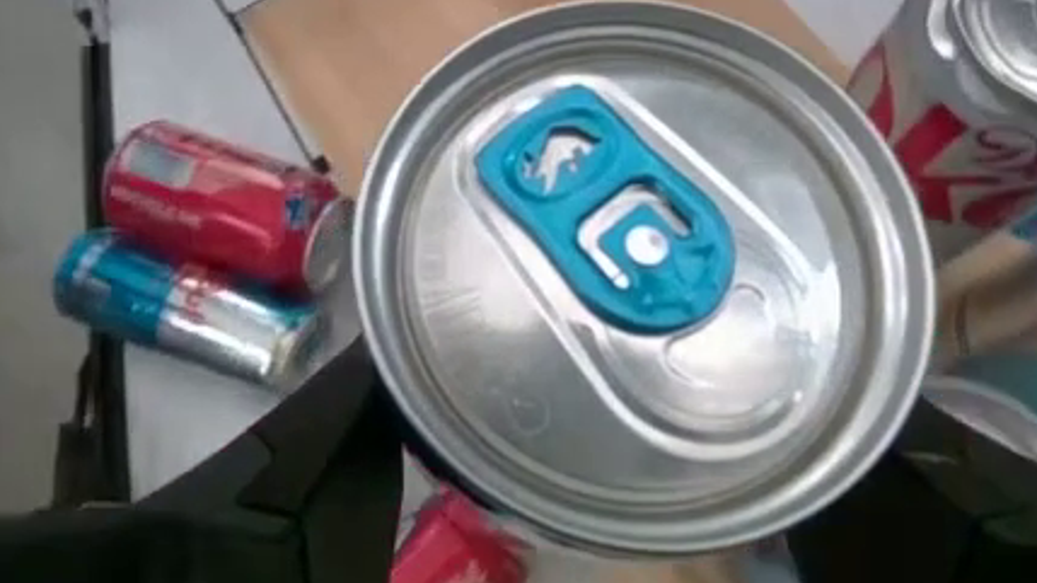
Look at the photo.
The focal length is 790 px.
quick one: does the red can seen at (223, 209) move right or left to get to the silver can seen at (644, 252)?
right

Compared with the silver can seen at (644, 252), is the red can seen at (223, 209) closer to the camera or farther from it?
farther

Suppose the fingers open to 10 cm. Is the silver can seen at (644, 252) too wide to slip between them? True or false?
False.

